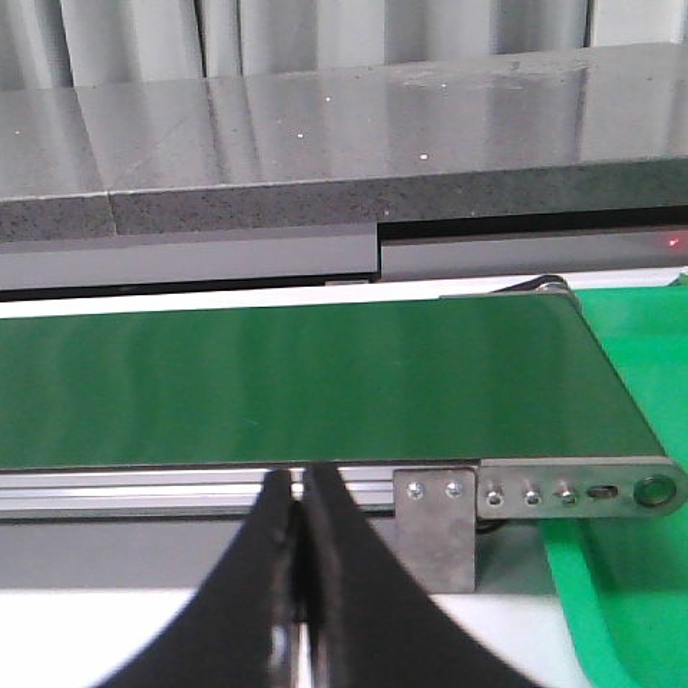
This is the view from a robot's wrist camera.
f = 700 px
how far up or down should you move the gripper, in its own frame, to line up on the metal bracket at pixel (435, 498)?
down: 9.8 centimeters
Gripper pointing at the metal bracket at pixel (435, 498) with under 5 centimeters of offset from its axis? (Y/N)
N
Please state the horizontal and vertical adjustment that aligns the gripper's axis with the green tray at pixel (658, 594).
right: 15.3 centimeters and down: 14.2 centimeters
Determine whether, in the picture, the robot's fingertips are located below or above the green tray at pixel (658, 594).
above
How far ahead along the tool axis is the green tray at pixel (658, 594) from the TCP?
14.3 centimeters
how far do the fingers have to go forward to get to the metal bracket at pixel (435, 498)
15.0 centimeters
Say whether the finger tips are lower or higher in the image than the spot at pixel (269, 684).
higher
